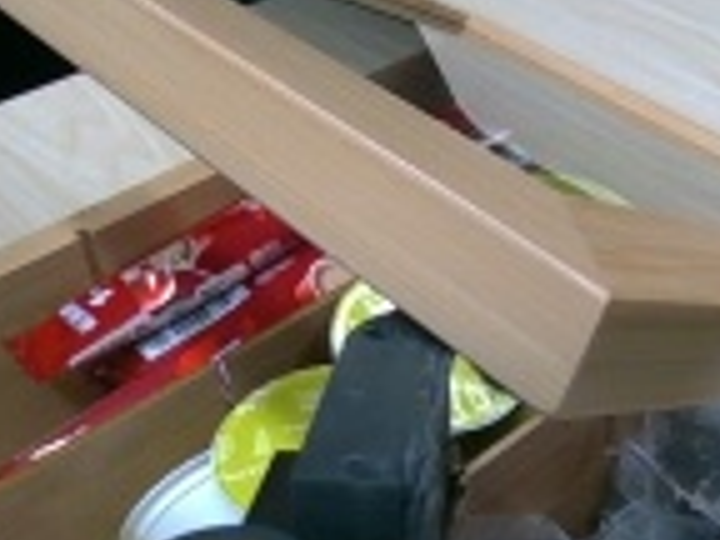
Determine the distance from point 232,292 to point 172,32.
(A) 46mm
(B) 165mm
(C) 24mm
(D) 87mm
B
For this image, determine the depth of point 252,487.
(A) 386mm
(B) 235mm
B
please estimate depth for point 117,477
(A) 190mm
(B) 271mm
B
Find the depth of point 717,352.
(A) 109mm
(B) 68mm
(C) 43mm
A
